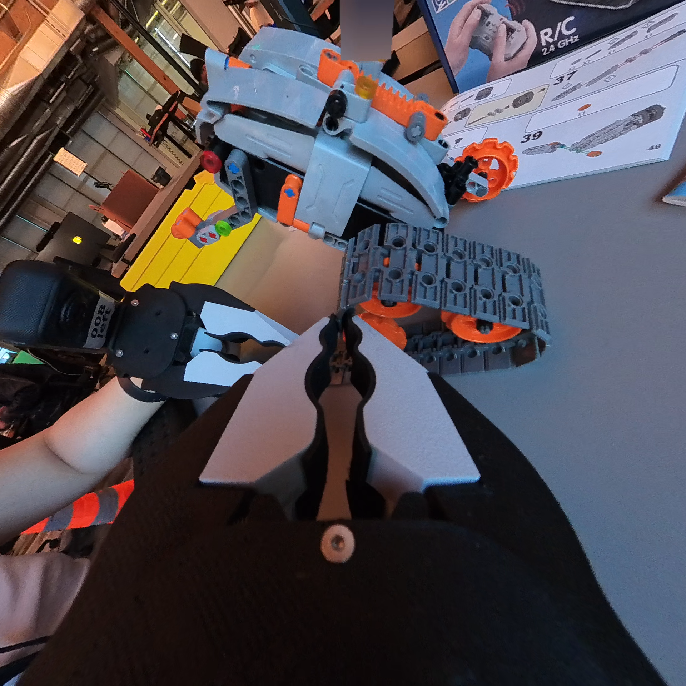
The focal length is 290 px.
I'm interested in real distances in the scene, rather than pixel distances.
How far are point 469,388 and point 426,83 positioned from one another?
39.2 centimetres

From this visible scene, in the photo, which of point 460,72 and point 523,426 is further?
point 460,72

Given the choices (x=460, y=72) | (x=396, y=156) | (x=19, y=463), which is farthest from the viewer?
(x=19, y=463)

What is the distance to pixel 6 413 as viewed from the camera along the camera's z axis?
210.7 cm

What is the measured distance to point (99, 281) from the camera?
1.65 metres

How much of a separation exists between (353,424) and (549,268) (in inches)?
5.67

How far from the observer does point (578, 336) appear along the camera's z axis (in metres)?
0.13

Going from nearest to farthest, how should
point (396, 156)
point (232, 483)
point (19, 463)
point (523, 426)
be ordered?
1. point (232, 483)
2. point (396, 156)
3. point (523, 426)
4. point (19, 463)

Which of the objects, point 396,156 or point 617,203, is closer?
point 396,156

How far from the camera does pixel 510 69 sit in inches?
9.64

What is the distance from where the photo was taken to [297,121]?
0.322 feet

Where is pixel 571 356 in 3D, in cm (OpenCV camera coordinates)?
(10.3, 0.6, 13.0)

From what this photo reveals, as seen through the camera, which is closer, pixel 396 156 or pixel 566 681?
pixel 566 681

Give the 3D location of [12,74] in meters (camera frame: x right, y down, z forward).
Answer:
(-4.691, -3.808, 4.088)

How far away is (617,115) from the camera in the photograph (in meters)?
0.17

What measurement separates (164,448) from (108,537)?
0.30 metres

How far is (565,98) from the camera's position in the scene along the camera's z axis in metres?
0.20

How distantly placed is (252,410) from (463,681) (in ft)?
0.21

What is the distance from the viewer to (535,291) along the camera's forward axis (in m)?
0.12

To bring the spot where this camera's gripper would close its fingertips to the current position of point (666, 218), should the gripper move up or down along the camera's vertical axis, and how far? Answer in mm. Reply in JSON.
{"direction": "up", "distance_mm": 43}

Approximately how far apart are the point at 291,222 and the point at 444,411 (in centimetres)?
10.3

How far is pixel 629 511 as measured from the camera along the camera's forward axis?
0.10 metres

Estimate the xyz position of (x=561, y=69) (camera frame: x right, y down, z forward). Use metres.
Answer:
(0.160, -0.200, 0.211)

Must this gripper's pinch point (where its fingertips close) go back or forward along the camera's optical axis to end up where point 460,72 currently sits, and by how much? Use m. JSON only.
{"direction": "forward", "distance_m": 0.114}

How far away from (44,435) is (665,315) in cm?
55.3

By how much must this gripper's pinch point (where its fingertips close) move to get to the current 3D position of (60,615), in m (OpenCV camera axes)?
(-0.265, 0.270, 0.118)

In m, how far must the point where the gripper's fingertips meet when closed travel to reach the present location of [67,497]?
0.42
